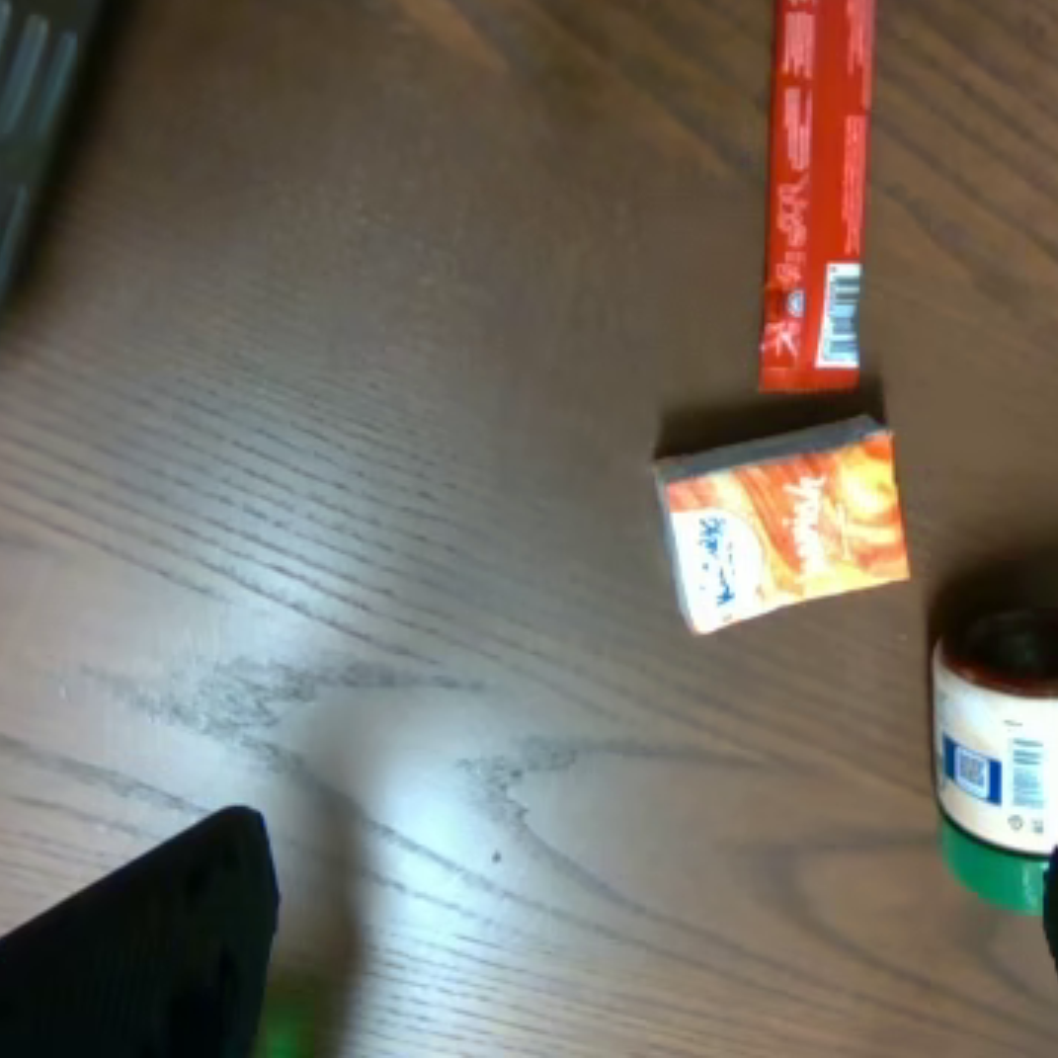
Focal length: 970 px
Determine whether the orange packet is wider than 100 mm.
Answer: Nope.
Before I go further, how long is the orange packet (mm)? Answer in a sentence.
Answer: I'd guess 72 mm.
